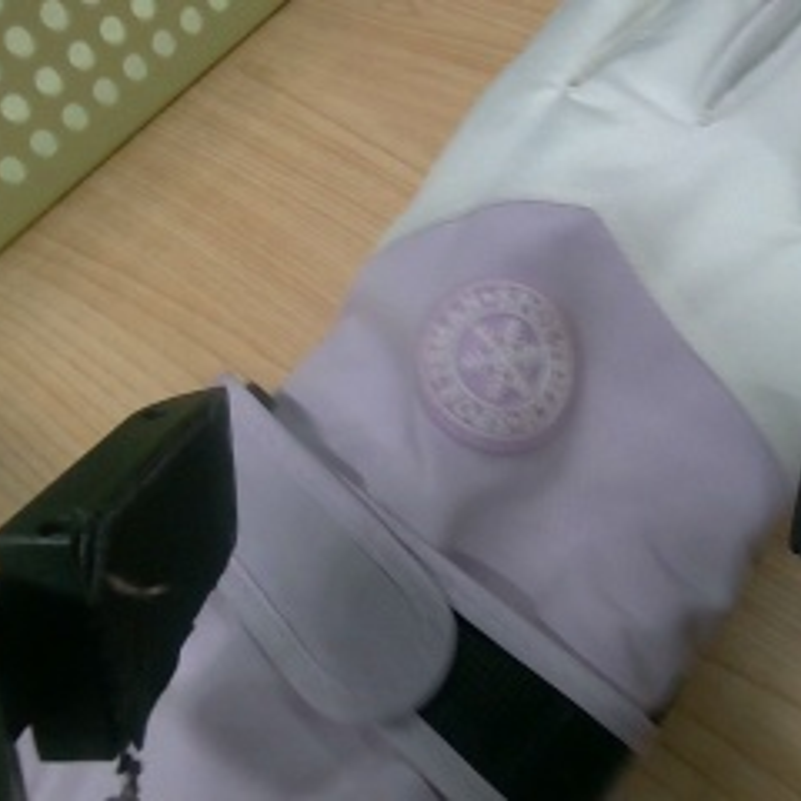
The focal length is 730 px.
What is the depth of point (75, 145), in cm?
26.6
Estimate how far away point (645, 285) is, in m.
0.129
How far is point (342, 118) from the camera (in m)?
0.270
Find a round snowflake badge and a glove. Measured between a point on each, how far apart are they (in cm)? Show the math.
Round snowflake badge: pixel (495, 342), depth ≈ 12.2 cm
Glove: pixel (662, 261), depth ≈ 12.9 cm
Offset across the image ≈ 3.4 cm
Depth offset = 12.9 - 12.2 = 0.7 cm
Total distance = √(offset across the image² + depth offset²) = √(3.4² + 0.7²) = 3.5 cm
